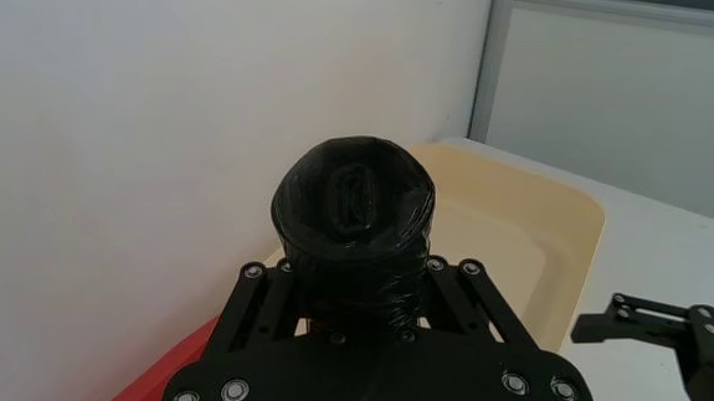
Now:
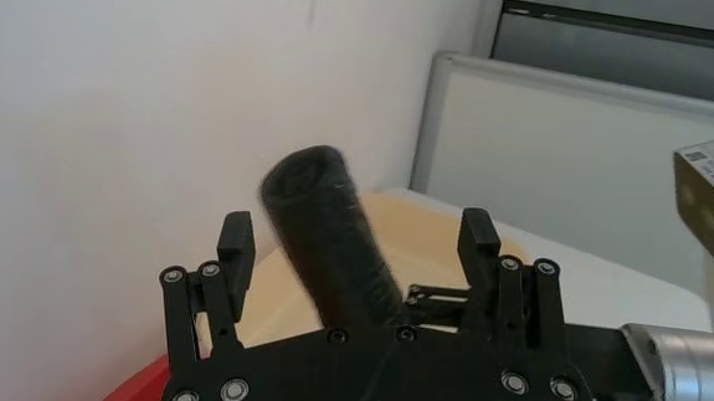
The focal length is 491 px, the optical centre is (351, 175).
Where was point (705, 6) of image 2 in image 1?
out of view
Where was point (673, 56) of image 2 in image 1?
out of view
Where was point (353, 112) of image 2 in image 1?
[407, 56]
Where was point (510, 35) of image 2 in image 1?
out of view
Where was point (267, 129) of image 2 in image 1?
[316, 77]
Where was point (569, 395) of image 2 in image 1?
on the gripper
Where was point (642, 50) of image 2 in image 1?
out of view
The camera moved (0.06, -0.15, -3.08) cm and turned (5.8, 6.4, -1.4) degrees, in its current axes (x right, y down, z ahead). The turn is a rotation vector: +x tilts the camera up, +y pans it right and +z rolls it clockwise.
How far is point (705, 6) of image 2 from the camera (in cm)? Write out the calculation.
In image 1: out of view, so can't triangulate
Depth ≈ 101.4 cm
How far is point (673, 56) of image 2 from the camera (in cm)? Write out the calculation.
In image 1: out of view, so can't triangulate
Depth ≈ 105.9 cm
